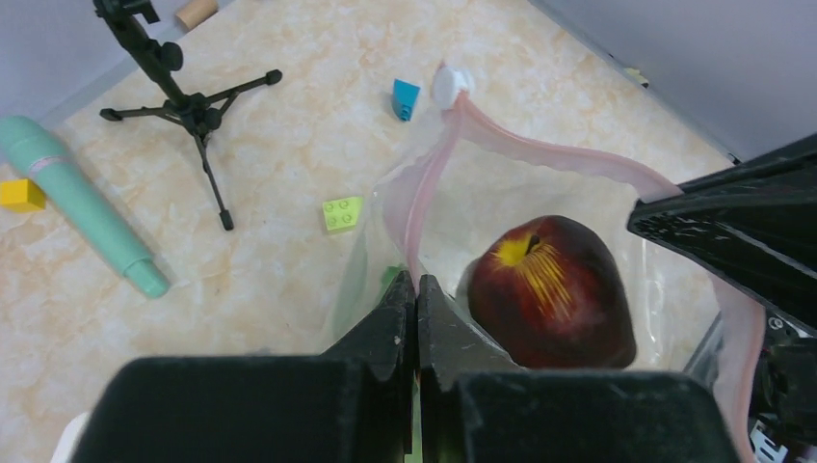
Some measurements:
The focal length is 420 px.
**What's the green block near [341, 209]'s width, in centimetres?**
3.8 cm.

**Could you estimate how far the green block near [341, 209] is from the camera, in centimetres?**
45.1 cm.

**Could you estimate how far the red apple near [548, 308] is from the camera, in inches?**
6.9 in.

